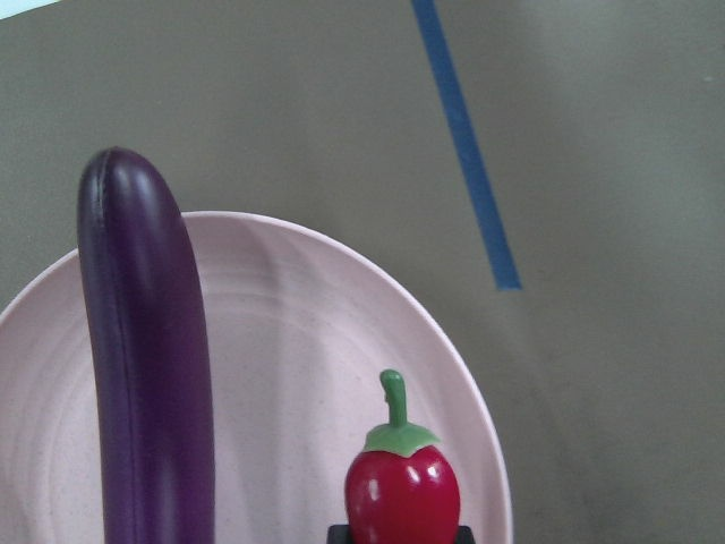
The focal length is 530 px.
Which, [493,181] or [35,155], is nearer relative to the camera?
[493,181]

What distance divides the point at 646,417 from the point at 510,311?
6.3cm

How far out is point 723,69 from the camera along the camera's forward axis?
209 millimetres

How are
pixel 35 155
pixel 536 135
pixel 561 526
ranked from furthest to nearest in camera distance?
pixel 35 155 → pixel 536 135 → pixel 561 526

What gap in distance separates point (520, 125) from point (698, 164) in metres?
0.070

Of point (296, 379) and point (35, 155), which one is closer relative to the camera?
point (296, 379)

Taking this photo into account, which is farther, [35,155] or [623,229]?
[35,155]

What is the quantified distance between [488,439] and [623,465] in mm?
57

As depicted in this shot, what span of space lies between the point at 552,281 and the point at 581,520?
0.292 ft

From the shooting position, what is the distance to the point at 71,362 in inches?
8.31

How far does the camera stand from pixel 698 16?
0.699 feet

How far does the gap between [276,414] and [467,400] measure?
7.5 cm

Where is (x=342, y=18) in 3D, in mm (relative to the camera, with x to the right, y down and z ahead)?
(-9, -112, 230)

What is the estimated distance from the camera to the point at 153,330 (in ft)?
0.491

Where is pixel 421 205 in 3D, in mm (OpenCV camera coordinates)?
(24, -28, 216)

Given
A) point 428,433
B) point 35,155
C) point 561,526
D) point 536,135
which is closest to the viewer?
point 428,433

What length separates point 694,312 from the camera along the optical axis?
0.656 feet

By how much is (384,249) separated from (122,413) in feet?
0.368

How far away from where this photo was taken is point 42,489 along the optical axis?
0.209 m

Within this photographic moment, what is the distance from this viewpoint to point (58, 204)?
0.235 meters

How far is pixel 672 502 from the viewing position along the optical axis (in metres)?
0.193

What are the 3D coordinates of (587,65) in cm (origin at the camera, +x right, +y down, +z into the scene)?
(9.2, -8.6, 21.6)

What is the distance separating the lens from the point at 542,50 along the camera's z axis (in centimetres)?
21.9
